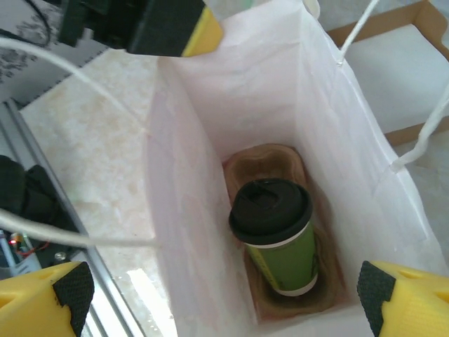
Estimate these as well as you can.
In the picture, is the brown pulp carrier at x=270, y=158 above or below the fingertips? Above.
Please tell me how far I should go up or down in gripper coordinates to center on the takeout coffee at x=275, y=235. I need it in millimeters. 93 millimetres down.
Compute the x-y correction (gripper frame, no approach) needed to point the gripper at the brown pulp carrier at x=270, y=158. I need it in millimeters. 65 millimetres right, 79 millimetres down.
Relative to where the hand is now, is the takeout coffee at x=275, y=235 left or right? Right.
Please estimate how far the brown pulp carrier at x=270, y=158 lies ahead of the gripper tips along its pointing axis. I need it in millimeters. Approximately 287 millimetres.
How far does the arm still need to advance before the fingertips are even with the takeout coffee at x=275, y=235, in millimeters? Approximately 137 millimetres.
